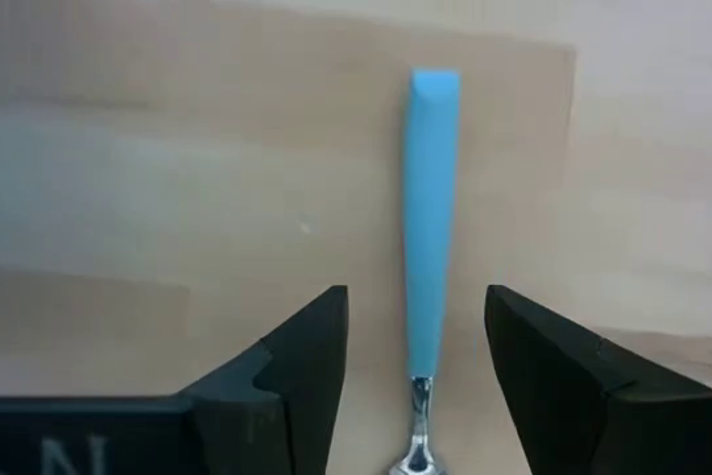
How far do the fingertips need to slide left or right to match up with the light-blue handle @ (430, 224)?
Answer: right by 0.1 inches
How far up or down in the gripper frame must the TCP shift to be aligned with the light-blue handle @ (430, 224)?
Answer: up by 0.6 inches
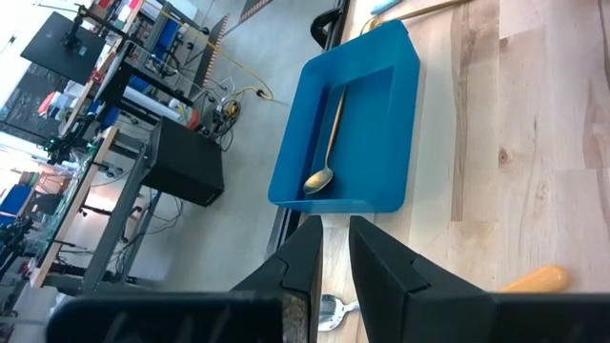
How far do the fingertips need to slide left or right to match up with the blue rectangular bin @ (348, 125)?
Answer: right by 2.1 inches
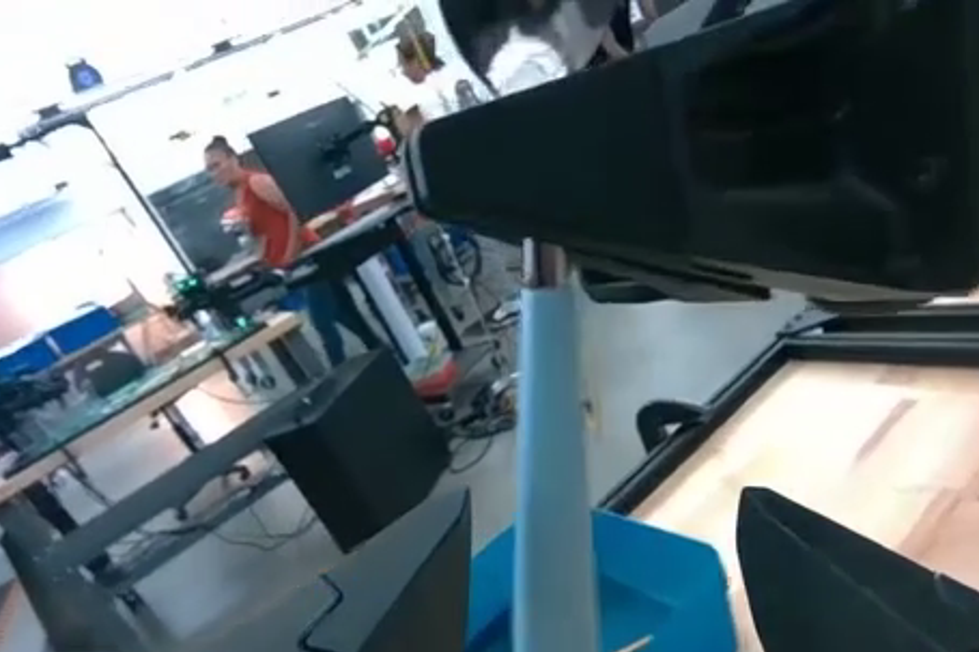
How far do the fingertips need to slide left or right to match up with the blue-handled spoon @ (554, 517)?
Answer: left by 0.3 inches
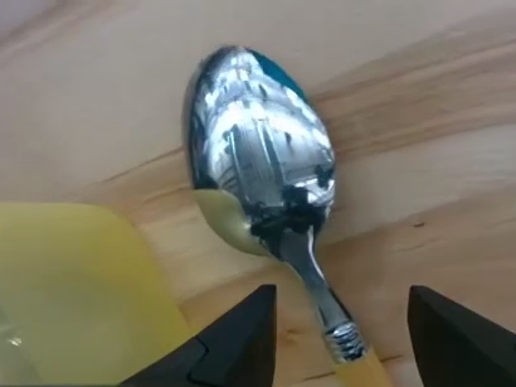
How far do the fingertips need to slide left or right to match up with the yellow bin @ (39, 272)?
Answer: left by 3.0 inches
